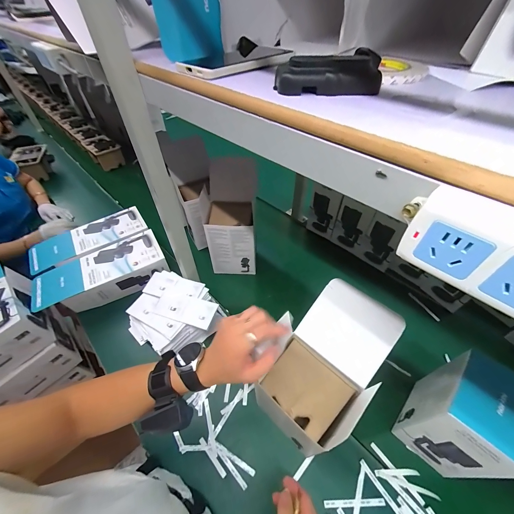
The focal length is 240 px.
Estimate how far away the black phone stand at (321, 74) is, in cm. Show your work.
Edges: (275, 75), (382, 73)
Physical size: about 10.8 cm
Apparent size = sqrt((382 - 275)^2 + (75 - 73)^2) = 107 px
Depth = focal length * physical size / apparent size = 240 * 10.8 / 107 = 24.2 cm
